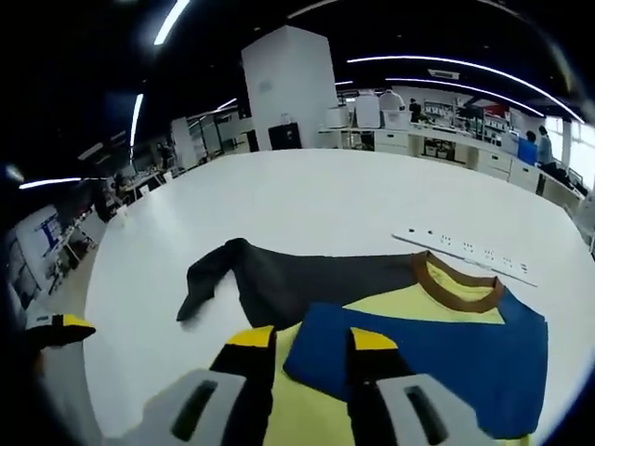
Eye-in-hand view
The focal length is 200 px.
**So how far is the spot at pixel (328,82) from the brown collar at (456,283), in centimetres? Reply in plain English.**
Best guess: 332 cm.

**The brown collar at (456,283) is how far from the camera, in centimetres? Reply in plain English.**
It's about 18 cm away.

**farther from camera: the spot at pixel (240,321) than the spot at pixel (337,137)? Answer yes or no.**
No.

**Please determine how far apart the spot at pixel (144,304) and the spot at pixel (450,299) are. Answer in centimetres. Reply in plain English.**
44 cm or so.

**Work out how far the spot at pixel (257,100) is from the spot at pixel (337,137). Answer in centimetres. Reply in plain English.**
Close to 138 cm.

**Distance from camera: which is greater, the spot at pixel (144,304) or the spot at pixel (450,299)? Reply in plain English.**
That's the spot at pixel (144,304).

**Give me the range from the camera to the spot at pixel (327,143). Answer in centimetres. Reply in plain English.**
255 cm or so.

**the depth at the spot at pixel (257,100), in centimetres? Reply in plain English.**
Around 238 cm.

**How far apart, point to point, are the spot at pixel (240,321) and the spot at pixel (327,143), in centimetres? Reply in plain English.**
My estimate is 277 cm.

